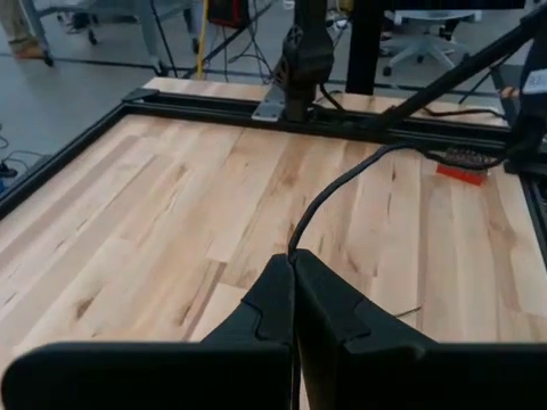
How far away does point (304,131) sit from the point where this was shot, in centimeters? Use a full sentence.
Point (304,131) has a depth from the camera of 68.1 centimeters.
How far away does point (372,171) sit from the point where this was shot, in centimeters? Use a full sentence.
Point (372,171) has a depth from the camera of 59.8 centimeters.
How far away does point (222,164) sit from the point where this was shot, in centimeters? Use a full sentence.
Point (222,164) has a depth from the camera of 62.3 centimeters.
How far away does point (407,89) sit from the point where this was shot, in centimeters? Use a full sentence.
Point (407,89) has a depth from the camera of 241.7 centimeters.
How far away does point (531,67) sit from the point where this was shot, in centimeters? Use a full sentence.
Point (531,67) has a depth from the camera of 53.9 centimeters.
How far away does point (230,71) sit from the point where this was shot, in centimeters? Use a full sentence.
Point (230,71) has a depth from the camera of 282.2 centimeters.
